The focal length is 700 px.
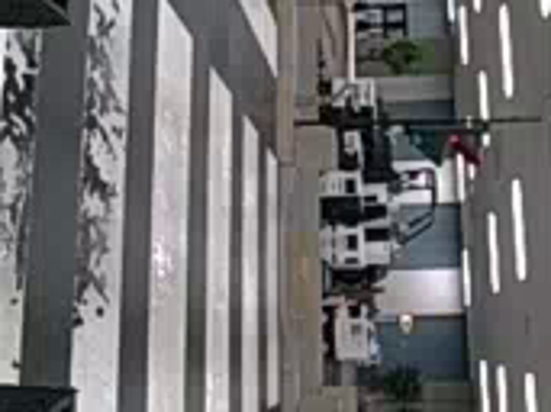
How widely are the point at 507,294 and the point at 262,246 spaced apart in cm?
484.4

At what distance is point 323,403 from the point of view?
21.364 ft

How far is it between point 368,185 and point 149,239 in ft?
23.718

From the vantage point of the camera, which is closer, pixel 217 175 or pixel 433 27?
pixel 217 175

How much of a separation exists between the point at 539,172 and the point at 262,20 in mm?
3343

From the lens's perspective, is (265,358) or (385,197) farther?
(385,197)

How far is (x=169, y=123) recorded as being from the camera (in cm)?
353.3

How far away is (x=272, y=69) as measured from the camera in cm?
650.9

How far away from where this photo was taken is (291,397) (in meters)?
6.475

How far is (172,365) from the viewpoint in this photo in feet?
11.274

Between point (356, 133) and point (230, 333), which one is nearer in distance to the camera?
point (230, 333)

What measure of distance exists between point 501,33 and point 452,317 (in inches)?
258.97

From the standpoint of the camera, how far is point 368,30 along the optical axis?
46.372ft

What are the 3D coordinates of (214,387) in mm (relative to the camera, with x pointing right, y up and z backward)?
(-351, -1072, -4164)

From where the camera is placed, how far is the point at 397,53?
14.015 metres

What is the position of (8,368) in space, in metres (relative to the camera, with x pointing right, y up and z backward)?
(-0.753, -0.462, -2.047)

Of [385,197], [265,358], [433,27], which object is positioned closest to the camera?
[265,358]

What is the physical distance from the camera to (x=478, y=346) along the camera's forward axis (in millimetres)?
12718

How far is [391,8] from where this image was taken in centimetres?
1407.6

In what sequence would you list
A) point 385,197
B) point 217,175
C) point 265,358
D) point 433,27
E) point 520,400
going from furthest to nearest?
1. point 433,27
2. point 385,197
3. point 520,400
4. point 265,358
5. point 217,175

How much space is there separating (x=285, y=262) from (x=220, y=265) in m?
2.586

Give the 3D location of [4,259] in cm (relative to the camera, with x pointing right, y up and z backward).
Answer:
(-76.0, -15.0, -204.1)

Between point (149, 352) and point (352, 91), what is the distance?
6598mm
